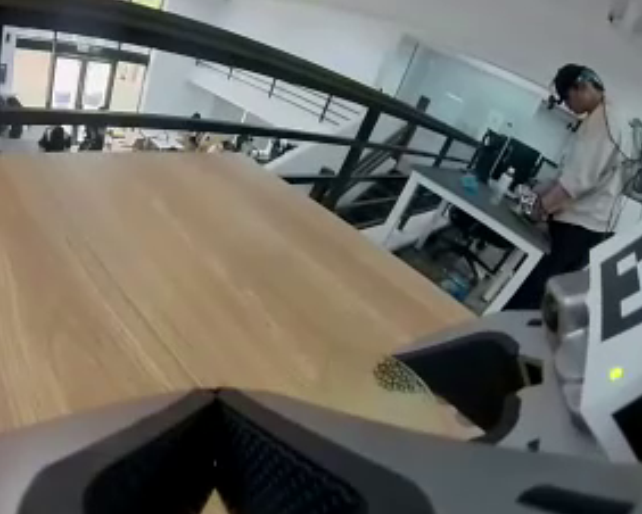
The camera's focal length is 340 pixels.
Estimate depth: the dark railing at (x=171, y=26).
54.9 centimeters
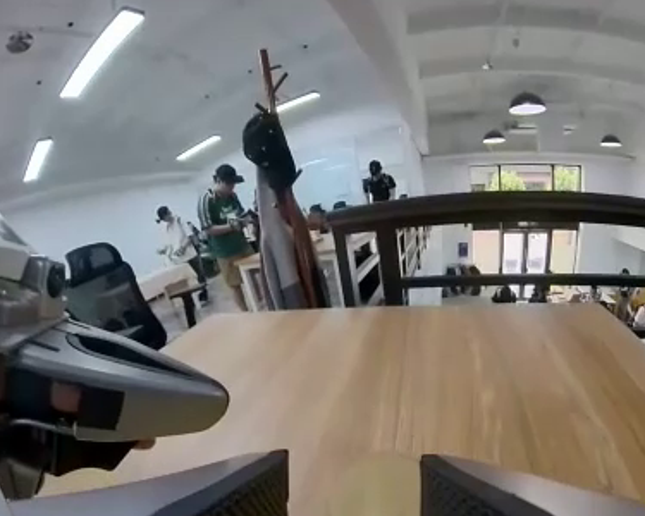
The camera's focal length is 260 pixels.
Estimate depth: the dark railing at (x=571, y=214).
51.0 centimeters
